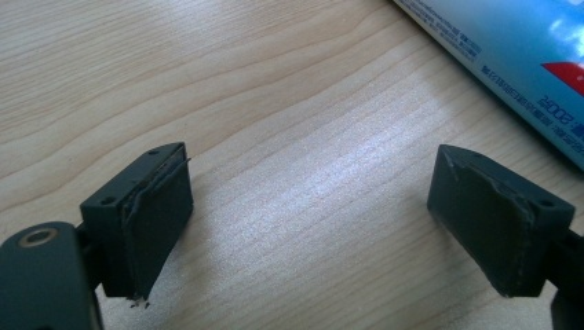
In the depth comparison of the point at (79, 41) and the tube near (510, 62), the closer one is the tube near (510, 62).
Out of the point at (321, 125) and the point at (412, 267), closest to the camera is the point at (412, 267).
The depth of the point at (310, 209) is 0.11 metres.
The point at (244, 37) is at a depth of 0.14 metres.
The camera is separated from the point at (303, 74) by 0.13 metres.
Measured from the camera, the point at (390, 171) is 0.11 metres away.
